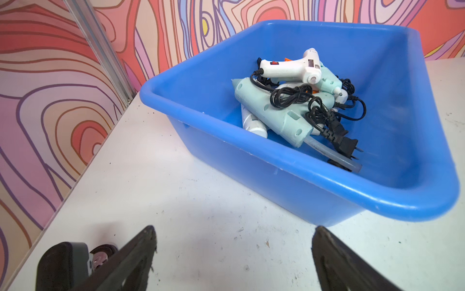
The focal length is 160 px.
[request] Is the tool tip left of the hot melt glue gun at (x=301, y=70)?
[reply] yep
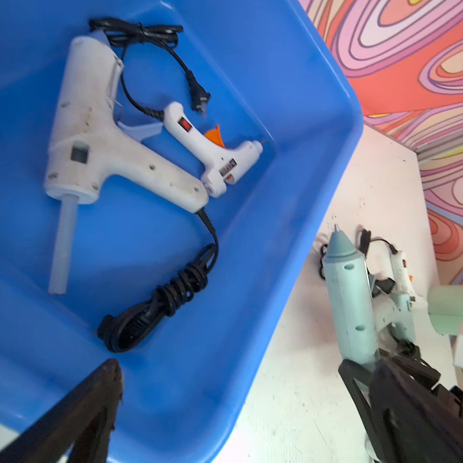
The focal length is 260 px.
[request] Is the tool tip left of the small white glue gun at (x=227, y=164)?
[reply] nope
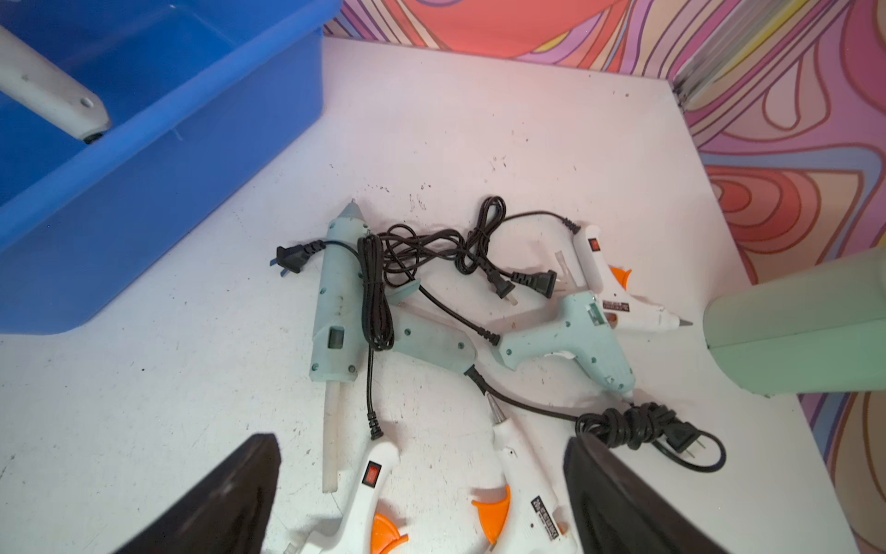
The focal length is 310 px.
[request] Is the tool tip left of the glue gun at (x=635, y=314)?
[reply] yep
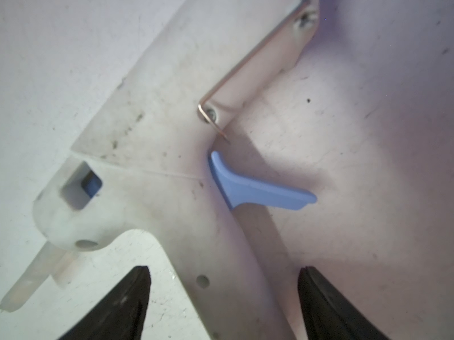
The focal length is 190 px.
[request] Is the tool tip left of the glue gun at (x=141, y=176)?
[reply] nope
